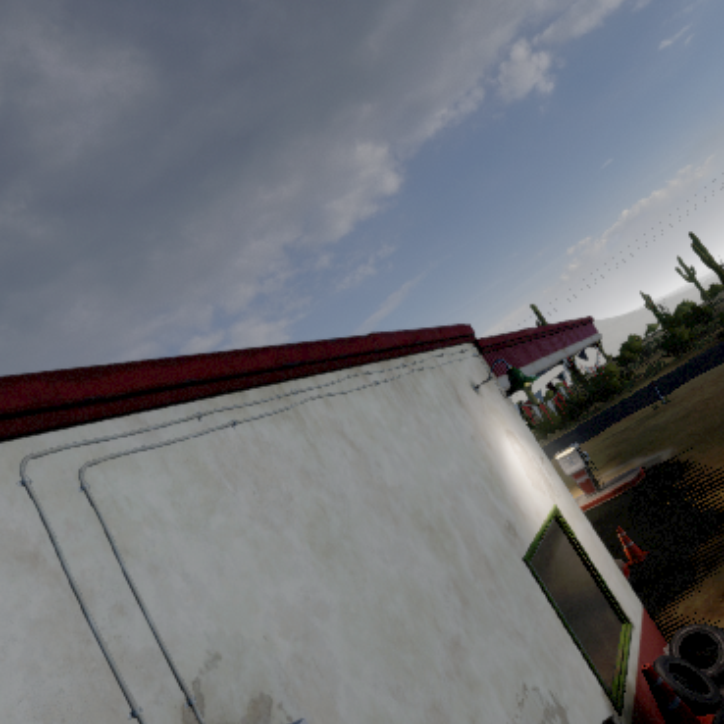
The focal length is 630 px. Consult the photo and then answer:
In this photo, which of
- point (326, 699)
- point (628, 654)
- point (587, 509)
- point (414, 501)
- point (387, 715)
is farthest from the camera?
point (587, 509)

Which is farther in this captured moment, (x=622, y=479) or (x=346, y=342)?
(x=622, y=479)

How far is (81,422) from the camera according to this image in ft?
9.66

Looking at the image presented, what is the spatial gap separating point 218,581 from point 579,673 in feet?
12.9

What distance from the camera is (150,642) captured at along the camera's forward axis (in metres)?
2.65

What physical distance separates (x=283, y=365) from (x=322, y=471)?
2.59 feet

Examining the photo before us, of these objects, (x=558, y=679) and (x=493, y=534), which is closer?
(x=558, y=679)

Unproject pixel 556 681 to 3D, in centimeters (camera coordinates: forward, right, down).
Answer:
(511, 159, 261)

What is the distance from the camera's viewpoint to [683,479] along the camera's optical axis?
15.4 metres

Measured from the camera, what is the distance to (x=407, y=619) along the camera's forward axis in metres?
4.05

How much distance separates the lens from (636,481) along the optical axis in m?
17.6

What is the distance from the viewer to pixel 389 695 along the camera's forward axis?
355 cm

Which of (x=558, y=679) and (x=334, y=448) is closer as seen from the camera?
(x=334, y=448)

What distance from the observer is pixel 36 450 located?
274 cm

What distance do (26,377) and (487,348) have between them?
6.85 meters

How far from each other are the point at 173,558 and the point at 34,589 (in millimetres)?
656

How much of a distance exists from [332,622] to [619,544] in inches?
466

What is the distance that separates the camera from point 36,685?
88.4 inches

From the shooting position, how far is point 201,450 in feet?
11.4

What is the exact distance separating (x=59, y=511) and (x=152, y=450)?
0.62 meters

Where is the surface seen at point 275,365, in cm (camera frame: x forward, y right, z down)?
(436, -59, 3)

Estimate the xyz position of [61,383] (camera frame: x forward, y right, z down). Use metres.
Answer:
(2.92, -1.37, 0.10)

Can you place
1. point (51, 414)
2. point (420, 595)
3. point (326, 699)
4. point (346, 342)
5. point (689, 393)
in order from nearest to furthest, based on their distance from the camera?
point (51, 414), point (326, 699), point (420, 595), point (346, 342), point (689, 393)
